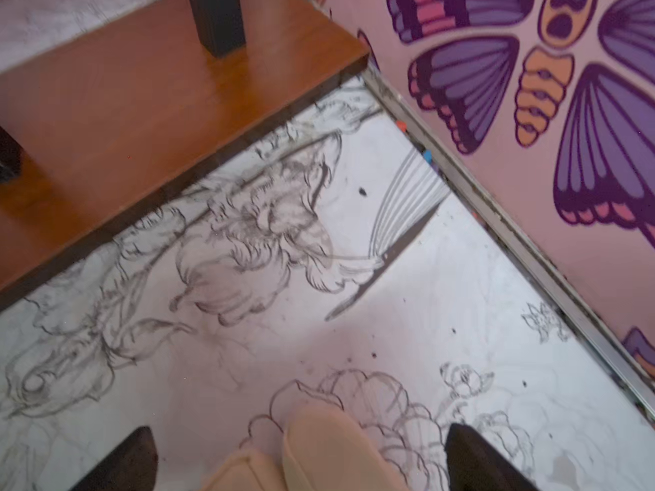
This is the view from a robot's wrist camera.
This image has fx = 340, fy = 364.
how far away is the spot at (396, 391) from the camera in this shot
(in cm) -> 16.2 cm
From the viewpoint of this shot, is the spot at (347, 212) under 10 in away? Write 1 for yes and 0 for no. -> 1
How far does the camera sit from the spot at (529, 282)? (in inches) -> 7.6 in
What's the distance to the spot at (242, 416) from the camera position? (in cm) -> 15.3 cm
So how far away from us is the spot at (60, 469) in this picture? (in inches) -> 5.4 in
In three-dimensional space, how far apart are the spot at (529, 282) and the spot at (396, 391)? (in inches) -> 3.7 in
